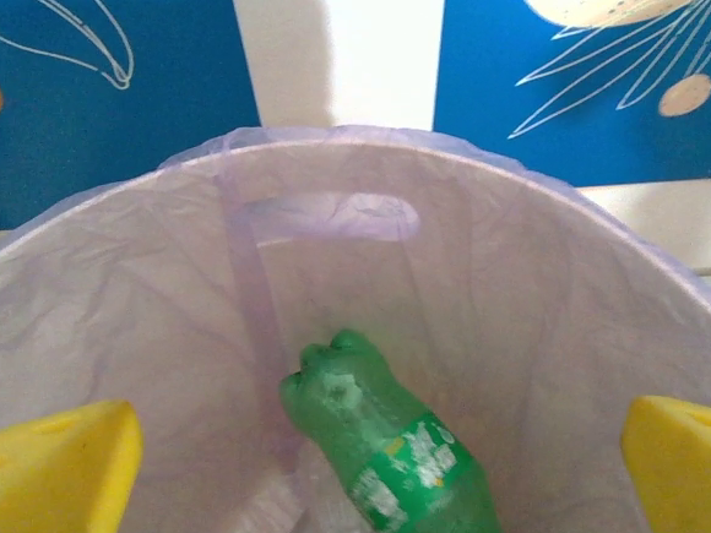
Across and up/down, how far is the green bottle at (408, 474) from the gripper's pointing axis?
right: 0.5 inches, down: 4.2 inches
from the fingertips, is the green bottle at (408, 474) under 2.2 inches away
no
